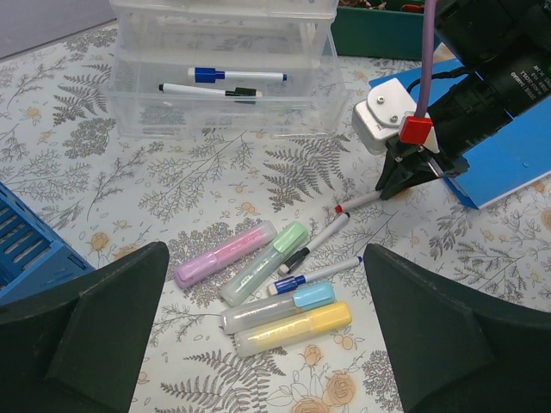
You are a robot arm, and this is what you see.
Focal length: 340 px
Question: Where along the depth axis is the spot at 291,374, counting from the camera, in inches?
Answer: 12.7

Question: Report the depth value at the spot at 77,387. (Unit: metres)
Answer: 0.080

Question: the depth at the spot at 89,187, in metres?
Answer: 0.389

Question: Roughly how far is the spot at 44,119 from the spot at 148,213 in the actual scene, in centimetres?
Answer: 19.7

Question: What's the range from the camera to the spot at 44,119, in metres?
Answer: 0.425

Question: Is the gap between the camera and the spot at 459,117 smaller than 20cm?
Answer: No.

